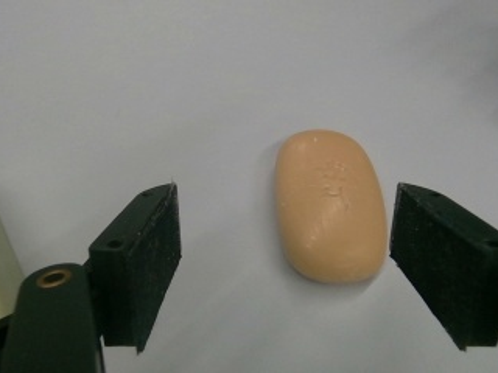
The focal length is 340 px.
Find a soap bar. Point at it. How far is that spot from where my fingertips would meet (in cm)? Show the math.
Where the fingertips would meet: pixel (279, 209), depth ≈ 11.4 cm
Soap bar: pixel (329, 204), depth ≈ 16.8 cm
Forward = object depth - fingertip depth = 16.8 - 11.4 = 5.4 cm
Right of the fingertips ≈ 2.9 cm
Down from the fingertips ≈ 0.1 cm
Straight-line distance = sqrt(forward^2 + right^2 + down^2) = sqrt(5.4^2 + 2.9^2 + 0.1^2) = 6.1 cm
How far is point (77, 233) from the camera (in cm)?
17.8
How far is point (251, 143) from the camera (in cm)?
21.8
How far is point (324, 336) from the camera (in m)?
0.16
